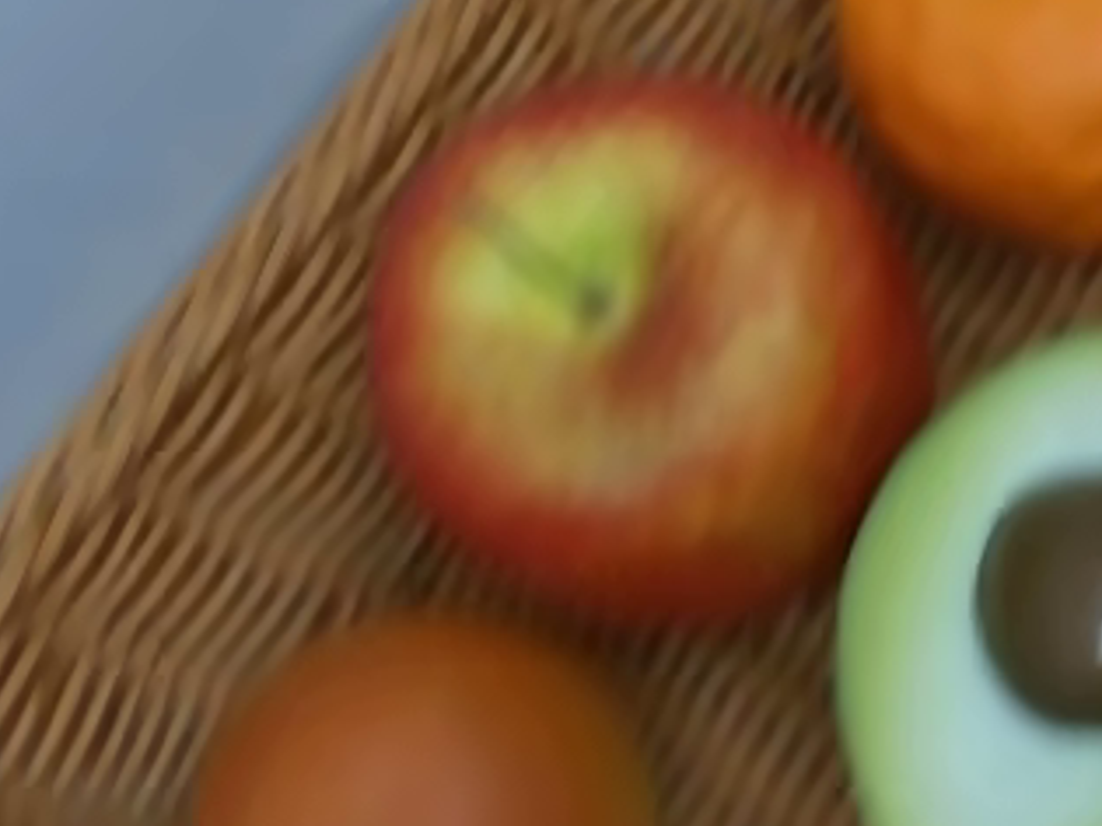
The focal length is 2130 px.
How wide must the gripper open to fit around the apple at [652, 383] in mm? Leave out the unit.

72

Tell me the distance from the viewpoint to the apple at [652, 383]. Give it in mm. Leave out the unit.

264

